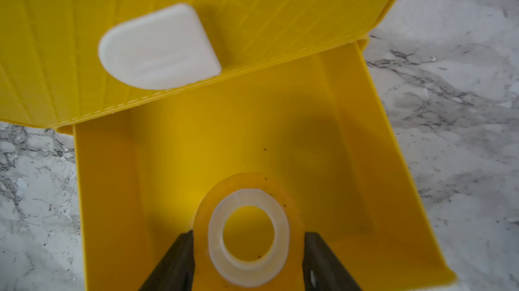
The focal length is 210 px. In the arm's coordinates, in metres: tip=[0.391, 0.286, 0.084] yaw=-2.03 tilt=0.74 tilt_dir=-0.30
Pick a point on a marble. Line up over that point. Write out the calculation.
Marble: pixel (451, 51)
Where the gripper would land: (257, 222)
Error right in the picture ~ 0.161 m
Error up in the picture ~ 0.128 m
Picture right, in the arm's axes = (cos(yaw), sin(yaw)) = (cos(-2.03), sin(-2.03)) = (-0.443, -0.896)
Picture up, in the arm's axes = (-sin(yaw), cos(yaw)) = (0.896, -0.443)
Move = error right * picture right + error up * picture up = 0.161 * (-0.443, -0.896) + 0.128 * (0.896, -0.443) = (0.043, -0.201) m
Goal = tip + move = (0.391, 0.286) + (0.043, -0.201) = (0.434, 0.085) m
Distance to move = sqrt(0.043**2 + (-0.201)**2) = 0.206 m
Lined up before the move (within 0.02 m)? 0.206 >= 0.02, so no
